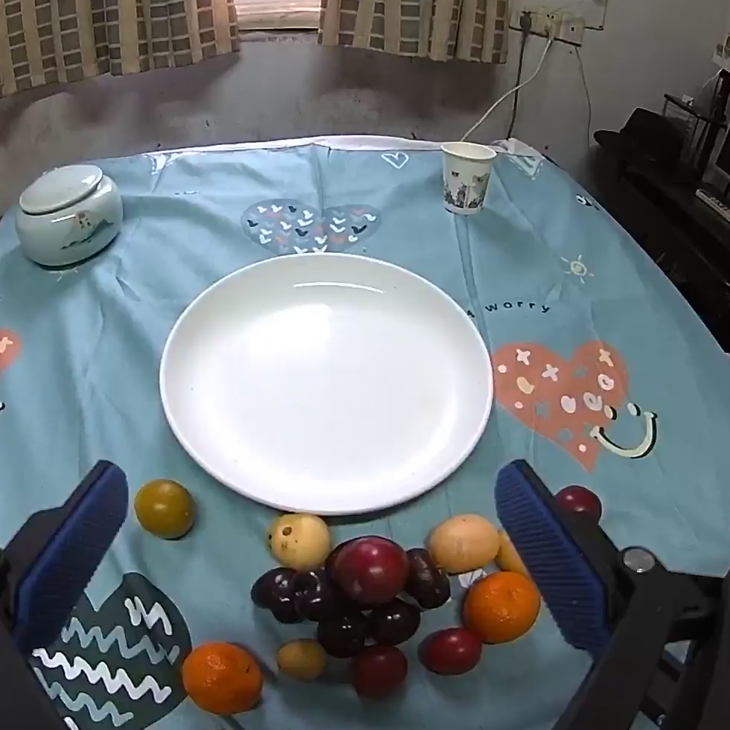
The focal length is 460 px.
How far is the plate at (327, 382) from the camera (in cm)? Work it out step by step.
Actual span ≈ 25.3 cm
Opposite edges: (160, 362), (491, 404)
Span in pixels = √((491 − 160)² + (404 − 362)²) = 334 px
Distance from the camera = focal length × actual span ÷ span in pixels = 460 × 25.3 ÷ 334 = 34.8 cm
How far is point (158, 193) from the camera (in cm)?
58.7
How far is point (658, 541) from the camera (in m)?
0.25
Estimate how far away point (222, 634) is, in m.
0.23
